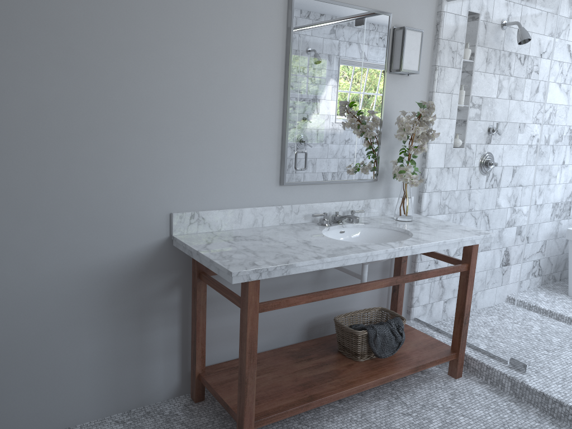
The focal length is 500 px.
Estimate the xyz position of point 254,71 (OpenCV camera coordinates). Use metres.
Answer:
(-0.16, -0.72, 2.47)

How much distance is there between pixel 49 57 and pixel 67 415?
159 centimetres

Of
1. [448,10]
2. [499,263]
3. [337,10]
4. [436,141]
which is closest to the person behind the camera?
[337,10]

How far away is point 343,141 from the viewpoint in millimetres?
2841

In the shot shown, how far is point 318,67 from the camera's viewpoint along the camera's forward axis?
2.65m

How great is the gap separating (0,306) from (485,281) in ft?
15.9

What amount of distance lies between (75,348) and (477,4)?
20.8ft

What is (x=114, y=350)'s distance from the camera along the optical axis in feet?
7.70

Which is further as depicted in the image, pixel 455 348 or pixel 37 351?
pixel 455 348

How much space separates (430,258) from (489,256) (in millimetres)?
626

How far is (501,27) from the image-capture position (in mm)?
6221

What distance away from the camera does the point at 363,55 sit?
2.80 meters

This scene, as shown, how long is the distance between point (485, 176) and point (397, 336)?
141 inches

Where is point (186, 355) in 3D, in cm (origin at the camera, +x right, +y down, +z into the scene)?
(-51, 73, 257)

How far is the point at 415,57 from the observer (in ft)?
9.65

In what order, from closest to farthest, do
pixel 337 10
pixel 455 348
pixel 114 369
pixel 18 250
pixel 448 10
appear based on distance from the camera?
1. pixel 18 250
2. pixel 114 369
3. pixel 337 10
4. pixel 455 348
5. pixel 448 10

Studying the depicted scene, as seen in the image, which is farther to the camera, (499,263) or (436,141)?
(436,141)

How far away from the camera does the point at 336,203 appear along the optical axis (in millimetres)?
2906

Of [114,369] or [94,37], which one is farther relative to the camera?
[114,369]

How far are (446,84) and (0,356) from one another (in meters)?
5.69

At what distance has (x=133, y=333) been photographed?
2.39 meters

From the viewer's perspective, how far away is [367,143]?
294 cm

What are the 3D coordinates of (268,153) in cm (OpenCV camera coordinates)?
(-9, -32, 261)
